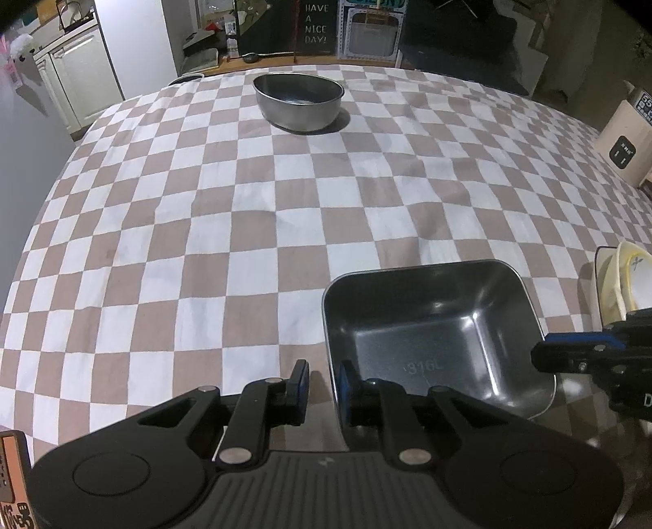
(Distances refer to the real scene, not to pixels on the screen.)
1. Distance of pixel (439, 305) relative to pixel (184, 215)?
0.228 m.
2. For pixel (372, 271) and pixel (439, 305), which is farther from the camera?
Pixel (439, 305).
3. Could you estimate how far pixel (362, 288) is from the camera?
0.182 m.
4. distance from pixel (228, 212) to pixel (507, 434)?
0.256 m.
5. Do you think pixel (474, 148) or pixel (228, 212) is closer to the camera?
Pixel (228, 212).
